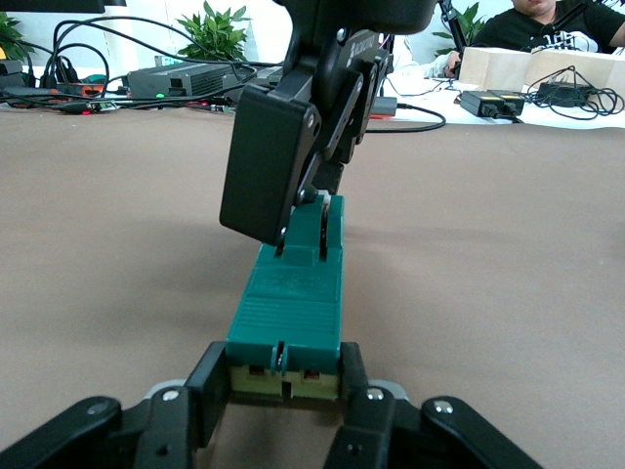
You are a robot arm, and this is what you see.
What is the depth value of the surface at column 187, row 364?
approx. 17 cm
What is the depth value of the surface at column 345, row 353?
approx. 15 cm
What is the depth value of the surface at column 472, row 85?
approx. 97 cm
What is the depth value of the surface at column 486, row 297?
approx. 21 cm
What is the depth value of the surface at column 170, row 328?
approx. 19 cm
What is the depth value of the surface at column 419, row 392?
approx. 16 cm
